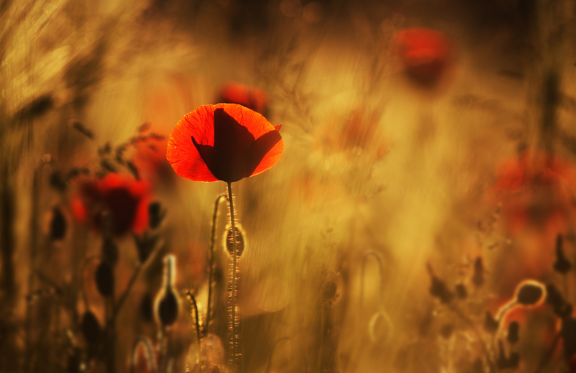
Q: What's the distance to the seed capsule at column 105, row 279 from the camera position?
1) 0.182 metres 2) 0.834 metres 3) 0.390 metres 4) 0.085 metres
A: 3
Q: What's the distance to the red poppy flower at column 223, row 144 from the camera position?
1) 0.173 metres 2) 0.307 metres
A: 2
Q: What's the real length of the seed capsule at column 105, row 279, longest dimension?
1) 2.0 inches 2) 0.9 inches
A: 2
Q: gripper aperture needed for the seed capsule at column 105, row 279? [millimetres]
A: 12 millimetres.
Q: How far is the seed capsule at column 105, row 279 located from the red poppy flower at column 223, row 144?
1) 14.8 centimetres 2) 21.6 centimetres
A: 1
